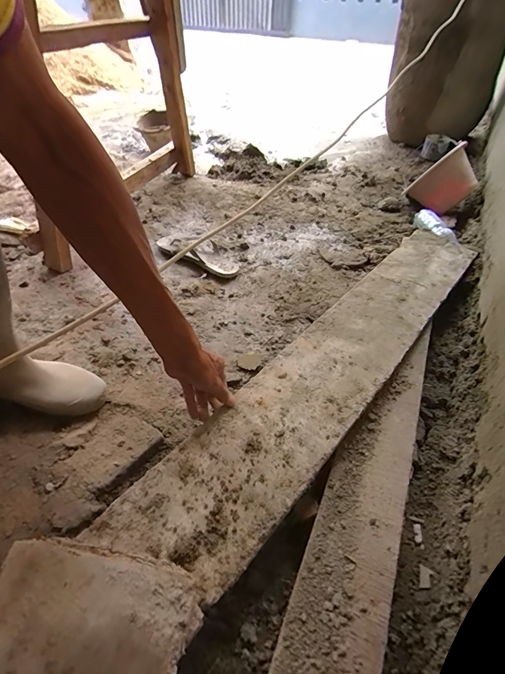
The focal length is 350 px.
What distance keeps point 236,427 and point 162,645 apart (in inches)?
10.80

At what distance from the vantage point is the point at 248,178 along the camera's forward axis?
152.0 cm

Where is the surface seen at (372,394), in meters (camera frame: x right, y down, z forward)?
(0.213, 0.102, 0.631)

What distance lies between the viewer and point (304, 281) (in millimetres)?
1041

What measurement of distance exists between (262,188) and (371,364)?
3.273 ft

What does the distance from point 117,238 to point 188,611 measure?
0.392 m

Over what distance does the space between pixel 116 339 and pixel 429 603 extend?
0.724m

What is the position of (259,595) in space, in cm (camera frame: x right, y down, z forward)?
(1.0, 35.3, 48.2)

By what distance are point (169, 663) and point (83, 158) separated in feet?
1.552

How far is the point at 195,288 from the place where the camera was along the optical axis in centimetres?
95.2

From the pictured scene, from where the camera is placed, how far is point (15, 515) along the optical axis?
50.1cm

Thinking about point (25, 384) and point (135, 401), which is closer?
point (25, 384)

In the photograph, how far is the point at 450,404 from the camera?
71.8 centimetres

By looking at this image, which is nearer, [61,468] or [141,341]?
[61,468]

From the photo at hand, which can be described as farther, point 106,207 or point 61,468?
point 61,468

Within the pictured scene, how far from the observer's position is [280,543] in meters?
0.537

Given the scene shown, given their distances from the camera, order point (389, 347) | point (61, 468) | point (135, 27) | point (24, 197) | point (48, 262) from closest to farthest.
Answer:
1. point (61, 468)
2. point (389, 347)
3. point (48, 262)
4. point (135, 27)
5. point (24, 197)

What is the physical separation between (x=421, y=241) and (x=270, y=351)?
23.97 inches

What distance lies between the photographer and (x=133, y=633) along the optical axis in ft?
1.159

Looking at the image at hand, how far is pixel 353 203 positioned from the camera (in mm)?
1437

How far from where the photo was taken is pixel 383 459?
572mm

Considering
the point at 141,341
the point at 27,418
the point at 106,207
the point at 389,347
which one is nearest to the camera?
the point at 106,207

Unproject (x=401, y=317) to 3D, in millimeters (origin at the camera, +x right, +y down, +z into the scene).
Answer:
(331, -42, 785)
